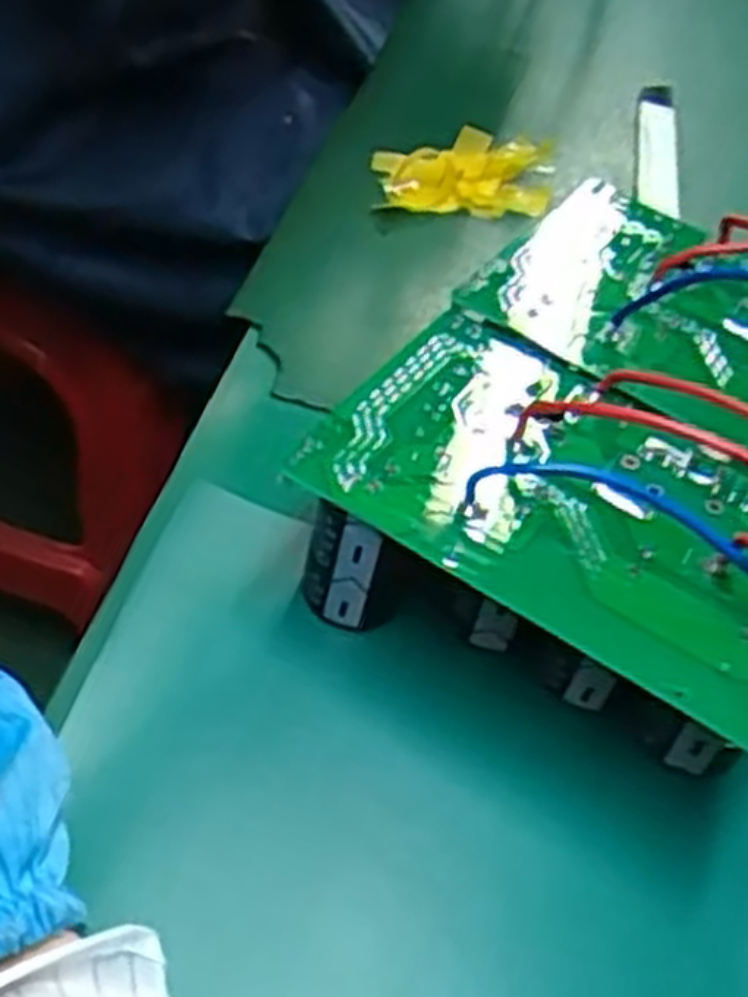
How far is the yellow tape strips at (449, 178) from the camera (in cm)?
56.4
